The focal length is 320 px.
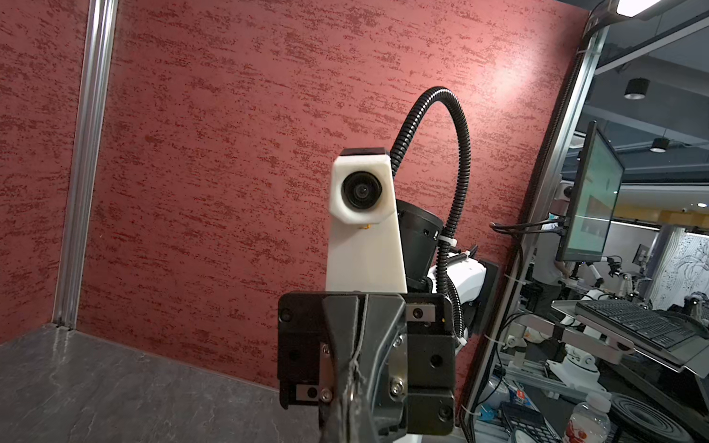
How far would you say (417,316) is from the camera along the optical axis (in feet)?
0.620

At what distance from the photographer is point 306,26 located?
2.327 feet

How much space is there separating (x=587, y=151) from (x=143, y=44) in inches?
36.12

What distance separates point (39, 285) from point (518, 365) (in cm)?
143.7

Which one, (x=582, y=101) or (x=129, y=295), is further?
(x=129, y=295)

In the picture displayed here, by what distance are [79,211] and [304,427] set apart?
689 mm

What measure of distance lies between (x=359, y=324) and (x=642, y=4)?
2.381ft

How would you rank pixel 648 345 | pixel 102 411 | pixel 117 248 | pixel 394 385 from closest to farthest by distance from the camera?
pixel 394 385 < pixel 648 345 < pixel 102 411 < pixel 117 248

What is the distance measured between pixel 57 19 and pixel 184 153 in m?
0.307

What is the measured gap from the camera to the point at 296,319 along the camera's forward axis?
0.588 feet

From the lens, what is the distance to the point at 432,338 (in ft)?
0.586

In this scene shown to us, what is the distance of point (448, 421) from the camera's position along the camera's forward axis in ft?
0.548

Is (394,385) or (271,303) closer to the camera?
(394,385)

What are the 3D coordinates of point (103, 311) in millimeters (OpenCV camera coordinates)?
(-632, 213, 789)

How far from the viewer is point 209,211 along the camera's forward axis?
2.482ft

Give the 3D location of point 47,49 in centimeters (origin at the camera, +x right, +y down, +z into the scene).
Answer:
(-58.7, -30.7, 61.1)

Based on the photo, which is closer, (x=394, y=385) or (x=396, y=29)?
(x=394, y=385)

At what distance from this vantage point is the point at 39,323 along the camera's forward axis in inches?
28.48

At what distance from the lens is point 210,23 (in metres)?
0.711

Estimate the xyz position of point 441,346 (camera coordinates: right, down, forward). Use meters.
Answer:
(0.048, 0.065, 0.177)

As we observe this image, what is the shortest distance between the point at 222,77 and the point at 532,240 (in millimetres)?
773

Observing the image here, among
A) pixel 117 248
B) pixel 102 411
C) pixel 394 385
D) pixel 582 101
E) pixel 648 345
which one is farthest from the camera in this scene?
pixel 117 248

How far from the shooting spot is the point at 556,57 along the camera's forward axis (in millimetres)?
709
